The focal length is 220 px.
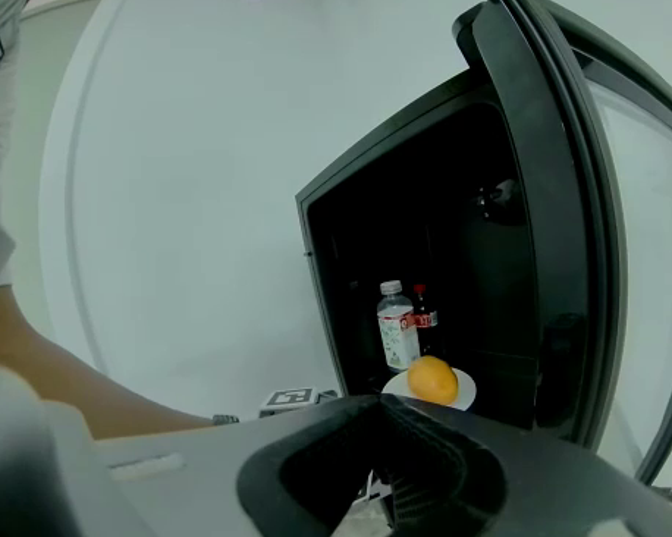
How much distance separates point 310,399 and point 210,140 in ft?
2.35

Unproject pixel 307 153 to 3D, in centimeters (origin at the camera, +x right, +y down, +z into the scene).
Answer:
(-10.6, -38.9, 73.0)

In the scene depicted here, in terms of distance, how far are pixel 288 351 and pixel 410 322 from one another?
15.75 inches

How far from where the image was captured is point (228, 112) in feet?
2.01

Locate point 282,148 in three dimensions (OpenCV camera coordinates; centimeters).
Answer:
(-18.1, -38.4, 69.0)

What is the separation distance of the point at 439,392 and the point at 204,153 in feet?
2.60

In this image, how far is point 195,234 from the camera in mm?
559

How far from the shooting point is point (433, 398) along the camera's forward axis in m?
0.27

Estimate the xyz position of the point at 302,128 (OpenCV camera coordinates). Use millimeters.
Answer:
(-129, -486, 729)

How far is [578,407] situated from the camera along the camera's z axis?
0.06 meters

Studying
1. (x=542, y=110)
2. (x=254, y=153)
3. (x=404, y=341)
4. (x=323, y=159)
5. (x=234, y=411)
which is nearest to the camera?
(x=542, y=110)

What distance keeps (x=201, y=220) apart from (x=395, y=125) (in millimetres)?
554

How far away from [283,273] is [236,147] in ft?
1.32

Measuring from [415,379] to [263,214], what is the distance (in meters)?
0.58

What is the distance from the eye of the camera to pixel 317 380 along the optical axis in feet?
2.18

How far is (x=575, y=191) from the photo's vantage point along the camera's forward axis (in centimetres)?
5.9

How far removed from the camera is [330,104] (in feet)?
2.60

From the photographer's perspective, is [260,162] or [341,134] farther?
[341,134]

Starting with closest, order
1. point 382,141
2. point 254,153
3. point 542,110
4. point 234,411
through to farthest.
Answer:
1. point 542,110
2. point 382,141
3. point 234,411
4. point 254,153

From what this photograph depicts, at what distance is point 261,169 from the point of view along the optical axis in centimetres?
65.5

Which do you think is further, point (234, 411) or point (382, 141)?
point (234, 411)

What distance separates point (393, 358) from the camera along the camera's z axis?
401 mm

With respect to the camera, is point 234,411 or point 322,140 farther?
point 322,140
